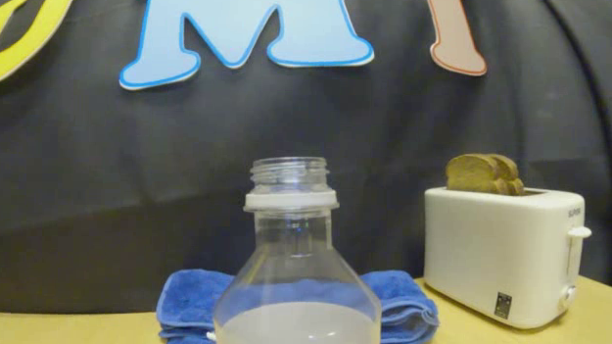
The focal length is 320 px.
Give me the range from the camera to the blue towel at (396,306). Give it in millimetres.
Roughly 293 mm.
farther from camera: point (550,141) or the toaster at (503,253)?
Point (550,141).
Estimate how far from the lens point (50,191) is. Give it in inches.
Roughly 14.7 in.
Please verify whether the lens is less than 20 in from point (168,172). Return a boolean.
True
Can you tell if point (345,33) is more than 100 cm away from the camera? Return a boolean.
False
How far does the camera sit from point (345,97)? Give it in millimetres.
Roughly 449 mm.
